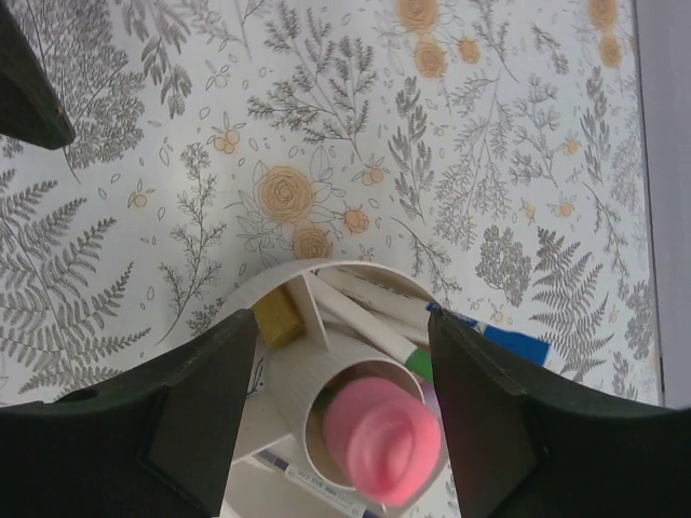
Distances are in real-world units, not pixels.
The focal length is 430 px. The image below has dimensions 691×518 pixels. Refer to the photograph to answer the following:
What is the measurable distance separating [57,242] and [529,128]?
1.212 feet

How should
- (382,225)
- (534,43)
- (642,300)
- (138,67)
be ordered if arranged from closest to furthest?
(138,67) < (382,225) < (534,43) < (642,300)

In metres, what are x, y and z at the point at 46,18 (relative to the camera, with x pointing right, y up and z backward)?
(-0.173, 0.142, -0.243)

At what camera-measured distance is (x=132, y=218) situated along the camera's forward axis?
0.864 ft

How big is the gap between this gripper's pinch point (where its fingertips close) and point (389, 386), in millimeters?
49

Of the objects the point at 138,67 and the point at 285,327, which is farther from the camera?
the point at 138,67

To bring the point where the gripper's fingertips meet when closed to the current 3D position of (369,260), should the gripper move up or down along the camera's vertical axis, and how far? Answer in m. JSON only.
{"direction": "up", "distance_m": 0.021}

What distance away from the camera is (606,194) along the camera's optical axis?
406mm

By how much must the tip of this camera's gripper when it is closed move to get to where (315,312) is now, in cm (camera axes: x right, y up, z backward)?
(-1.3, -0.5, -5.9)

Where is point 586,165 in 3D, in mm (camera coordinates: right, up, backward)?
(227, 92, -396)

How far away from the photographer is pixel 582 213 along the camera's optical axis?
0.397m

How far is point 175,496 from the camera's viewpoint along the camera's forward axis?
0.261ft

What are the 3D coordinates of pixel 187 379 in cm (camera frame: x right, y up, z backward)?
(-3.2, -2.3, -8.5)

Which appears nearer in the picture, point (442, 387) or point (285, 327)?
point (442, 387)

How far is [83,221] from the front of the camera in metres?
0.254

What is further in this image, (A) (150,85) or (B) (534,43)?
(B) (534,43)

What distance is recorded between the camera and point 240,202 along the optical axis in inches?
11.27

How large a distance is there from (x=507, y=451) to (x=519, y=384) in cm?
1.2

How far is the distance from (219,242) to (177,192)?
0.135 ft

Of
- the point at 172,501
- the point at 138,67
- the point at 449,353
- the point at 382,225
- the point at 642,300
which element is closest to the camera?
the point at 172,501

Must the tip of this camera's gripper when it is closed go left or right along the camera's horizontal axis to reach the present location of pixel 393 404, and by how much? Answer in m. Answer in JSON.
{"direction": "right", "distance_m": 0.020}

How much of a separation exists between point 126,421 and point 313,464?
0.141 metres

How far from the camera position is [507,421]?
0.077 meters

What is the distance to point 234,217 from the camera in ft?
0.936

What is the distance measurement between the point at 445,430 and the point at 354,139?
237 mm

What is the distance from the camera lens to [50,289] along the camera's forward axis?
250mm

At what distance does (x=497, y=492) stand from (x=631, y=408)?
3.2 centimetres
